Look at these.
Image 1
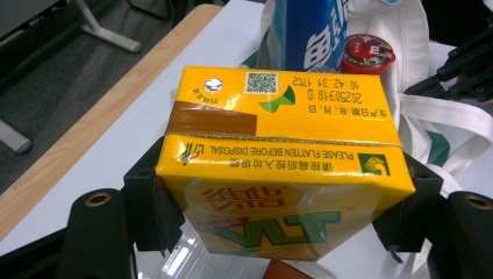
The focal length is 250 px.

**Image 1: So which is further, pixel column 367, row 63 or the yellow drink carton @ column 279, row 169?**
pixel column 367, row 63

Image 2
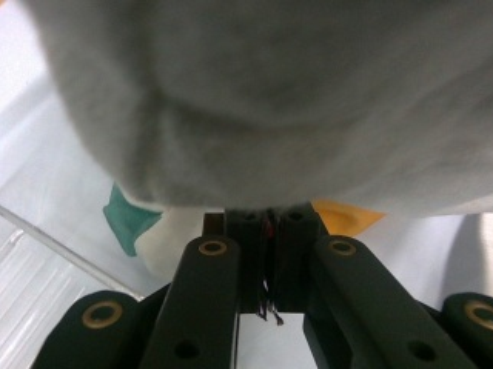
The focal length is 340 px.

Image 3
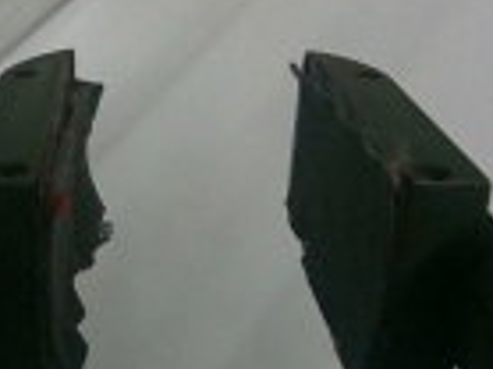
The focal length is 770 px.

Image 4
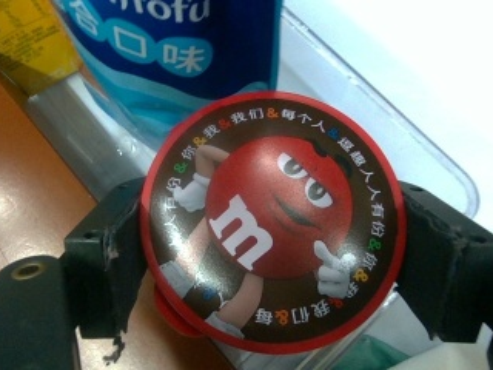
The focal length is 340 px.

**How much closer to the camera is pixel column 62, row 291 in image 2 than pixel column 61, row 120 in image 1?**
41.1 inches

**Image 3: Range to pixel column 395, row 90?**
~3.9 inches

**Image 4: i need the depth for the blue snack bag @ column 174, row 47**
~3.4 inches

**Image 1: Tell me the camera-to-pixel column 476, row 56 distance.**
~10.8 inches

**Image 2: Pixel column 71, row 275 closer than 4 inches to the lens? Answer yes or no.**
no

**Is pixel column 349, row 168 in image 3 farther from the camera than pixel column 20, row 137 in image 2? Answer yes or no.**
no

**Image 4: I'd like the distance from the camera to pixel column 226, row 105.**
~3.3 inches

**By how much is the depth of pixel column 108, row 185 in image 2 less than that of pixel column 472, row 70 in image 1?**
3.2 inches

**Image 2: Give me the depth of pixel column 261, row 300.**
~3.4 inches

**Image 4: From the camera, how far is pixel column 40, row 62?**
~6.8 inches

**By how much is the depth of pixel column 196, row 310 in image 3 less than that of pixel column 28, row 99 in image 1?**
45.0 inches

